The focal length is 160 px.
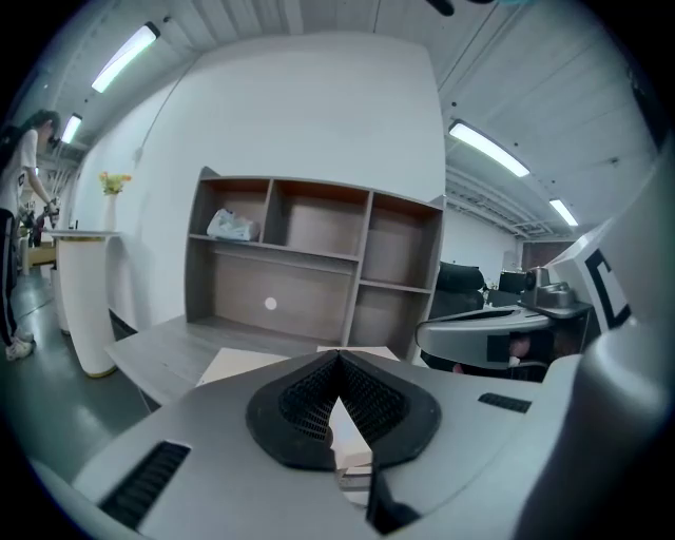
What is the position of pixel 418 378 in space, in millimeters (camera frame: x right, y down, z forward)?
(37, 49, 60)

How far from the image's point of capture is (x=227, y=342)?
45.2cm

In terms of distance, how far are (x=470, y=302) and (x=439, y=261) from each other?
2.066 ft

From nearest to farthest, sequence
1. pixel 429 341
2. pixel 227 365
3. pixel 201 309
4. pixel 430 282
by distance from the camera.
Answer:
pixel 429 341 → pixel 227 365 → pixel 430 282 → pixel 201 309

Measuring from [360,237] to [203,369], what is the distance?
1.960ft

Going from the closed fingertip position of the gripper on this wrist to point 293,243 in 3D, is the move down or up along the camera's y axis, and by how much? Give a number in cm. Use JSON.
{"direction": "up", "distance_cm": 15.9}

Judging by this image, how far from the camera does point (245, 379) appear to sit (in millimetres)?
61

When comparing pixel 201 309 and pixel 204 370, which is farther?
pixel 201 309

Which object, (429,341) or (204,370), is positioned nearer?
(429,341)

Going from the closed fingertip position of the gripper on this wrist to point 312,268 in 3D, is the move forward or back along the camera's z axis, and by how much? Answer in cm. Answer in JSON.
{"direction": "forward", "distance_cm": 47.5}

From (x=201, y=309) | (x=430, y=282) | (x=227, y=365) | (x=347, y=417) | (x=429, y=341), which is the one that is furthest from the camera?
(x=201, y=309)

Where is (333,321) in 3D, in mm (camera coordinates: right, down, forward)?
(-8, 199, 611)

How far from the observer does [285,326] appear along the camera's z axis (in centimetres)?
61.3

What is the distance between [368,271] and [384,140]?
569 millimetres

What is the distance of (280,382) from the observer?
0.205 ft

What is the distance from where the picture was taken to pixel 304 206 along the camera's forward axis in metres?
0.574

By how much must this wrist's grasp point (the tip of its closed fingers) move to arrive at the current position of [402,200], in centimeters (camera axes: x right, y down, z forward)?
(20.3, -27.6, 35.1)

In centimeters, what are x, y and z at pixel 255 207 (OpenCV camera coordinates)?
(-31.6, -25.1, 56.4)

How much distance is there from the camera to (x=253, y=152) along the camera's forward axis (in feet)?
1.842

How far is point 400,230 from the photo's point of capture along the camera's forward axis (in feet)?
1.895

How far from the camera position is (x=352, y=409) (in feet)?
0.272

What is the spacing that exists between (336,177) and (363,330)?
619 mm

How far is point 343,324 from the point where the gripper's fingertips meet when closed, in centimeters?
52.1

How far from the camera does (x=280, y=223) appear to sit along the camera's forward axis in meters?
0.564

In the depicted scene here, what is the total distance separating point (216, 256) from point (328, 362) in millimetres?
713

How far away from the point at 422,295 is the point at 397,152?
0.594m
